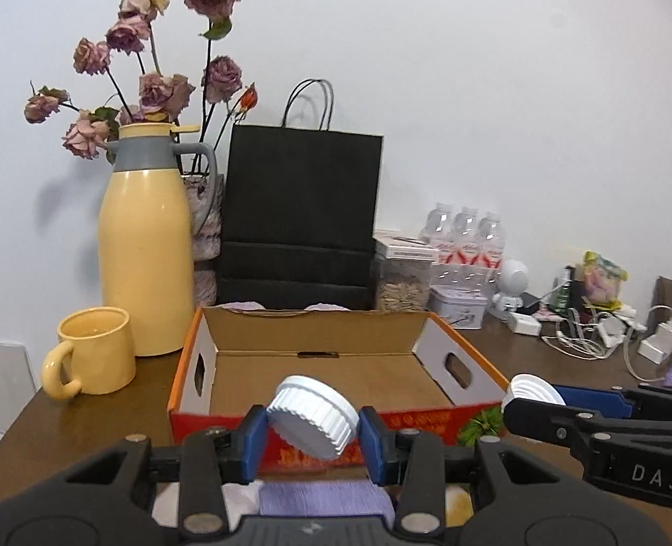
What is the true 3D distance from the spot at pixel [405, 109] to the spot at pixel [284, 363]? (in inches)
21.1 in
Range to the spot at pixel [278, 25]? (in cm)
59.4 cm
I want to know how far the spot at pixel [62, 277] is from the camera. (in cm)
65.2 cm
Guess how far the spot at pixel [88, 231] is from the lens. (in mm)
640 mm
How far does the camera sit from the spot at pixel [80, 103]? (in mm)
561 mm
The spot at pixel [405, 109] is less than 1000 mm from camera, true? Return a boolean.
true
